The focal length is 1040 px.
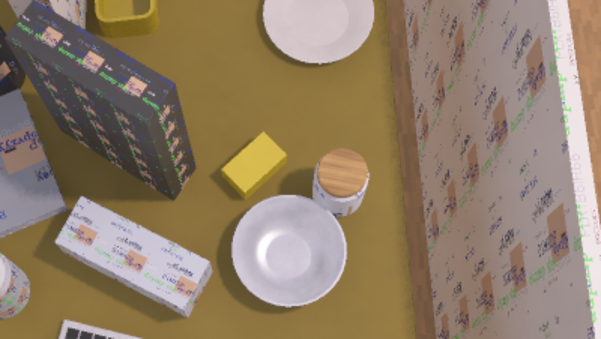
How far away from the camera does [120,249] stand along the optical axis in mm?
1354

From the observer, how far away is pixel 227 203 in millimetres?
1452

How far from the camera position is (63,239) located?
1.356 metres

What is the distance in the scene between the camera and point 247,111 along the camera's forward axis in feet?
4.890

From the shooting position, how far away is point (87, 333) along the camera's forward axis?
137.8cm

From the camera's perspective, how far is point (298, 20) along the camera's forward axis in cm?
152.8

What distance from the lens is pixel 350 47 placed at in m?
1.502

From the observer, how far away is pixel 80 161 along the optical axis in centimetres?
146.4

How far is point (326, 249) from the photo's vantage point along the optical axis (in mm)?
1424
